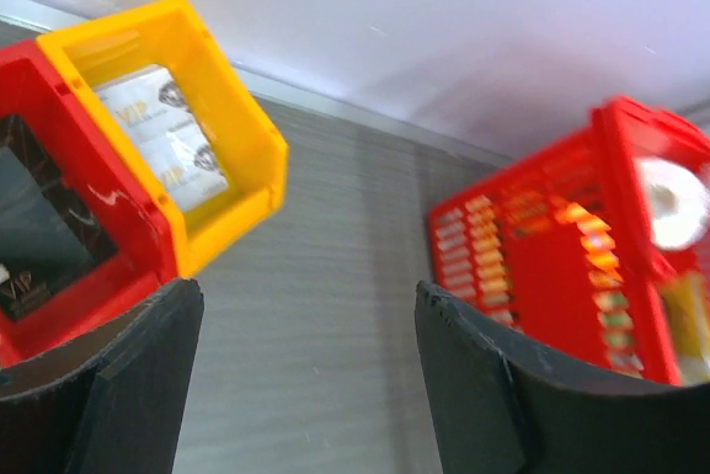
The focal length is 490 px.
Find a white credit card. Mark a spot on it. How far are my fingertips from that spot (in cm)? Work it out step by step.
Where the fingertips would meet: at (306, 293), depth ≈ 14.9 cm
White credit card: at (145, 101), depth ≈ 39.2 cm
Forward = object depth − fingertip depth = 39.2 − 14.9 = 24.3 cm
Right of the fingertips ≈ -13.6 cm
Down from the fingertips ≈ -12.6 cm
Total distance = √(forward² + right² + down²) = √(24.3² + (-13.6)² + (-12.6)²) = 30.6 cm
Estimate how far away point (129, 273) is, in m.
0.357
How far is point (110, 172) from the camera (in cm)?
30.3
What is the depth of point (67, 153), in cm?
33.5
